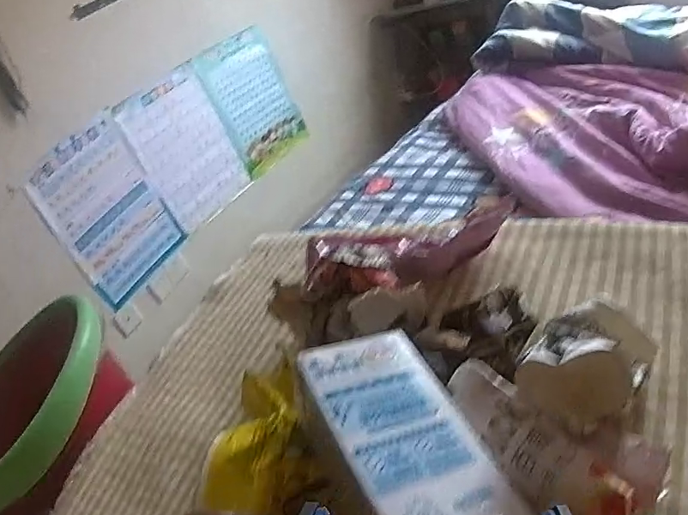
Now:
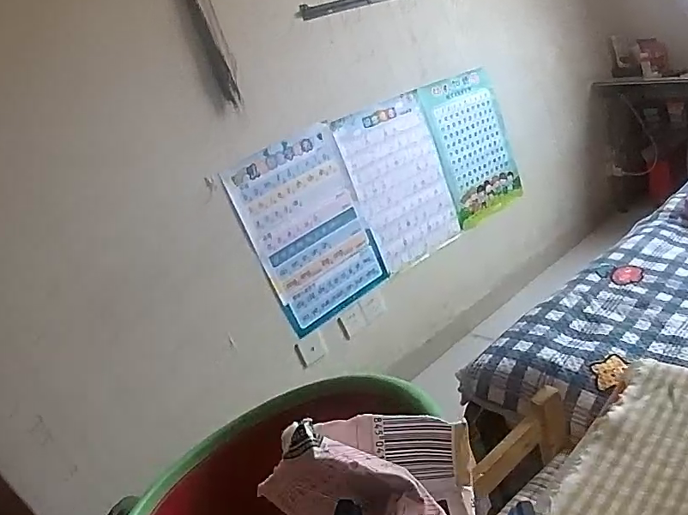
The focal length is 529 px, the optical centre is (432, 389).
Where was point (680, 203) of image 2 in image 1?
[440, 112]
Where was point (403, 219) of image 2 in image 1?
[193, 182]
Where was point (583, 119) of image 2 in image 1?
[366, 53]
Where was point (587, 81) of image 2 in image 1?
[367, 18]
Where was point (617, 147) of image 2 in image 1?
[406, 73]
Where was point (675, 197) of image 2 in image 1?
[438, 108]
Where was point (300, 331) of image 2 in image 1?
[114, 305]
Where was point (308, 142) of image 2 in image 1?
[93, 131]
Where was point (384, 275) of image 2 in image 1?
[183, 237]
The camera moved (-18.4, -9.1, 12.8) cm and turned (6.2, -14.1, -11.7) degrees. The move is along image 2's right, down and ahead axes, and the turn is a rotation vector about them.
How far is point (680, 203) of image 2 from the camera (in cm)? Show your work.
Same point in image 1: (440, 112)
Lens distortion: too large to triangulate
Depth ~ 138.2 cm
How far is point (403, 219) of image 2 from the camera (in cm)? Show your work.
Same point in image 1: (193, 182)
Lens distortion: too large to triangulate
Depth ~ 178.3 cm
